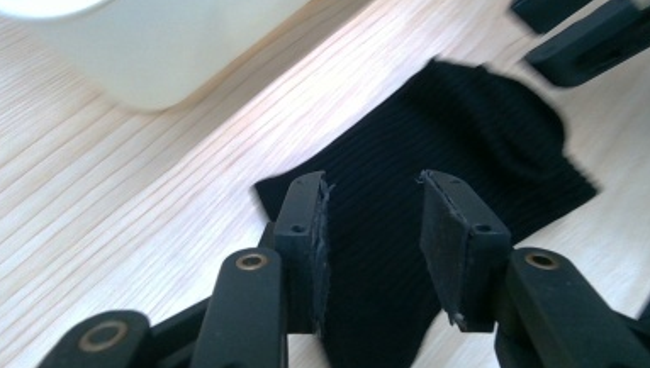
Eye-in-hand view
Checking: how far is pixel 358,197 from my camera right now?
I'd estimate 15.5cm.

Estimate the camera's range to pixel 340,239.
Close to 14.8cm.

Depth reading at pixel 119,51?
Roughly 13.8cm from the viewpoint.

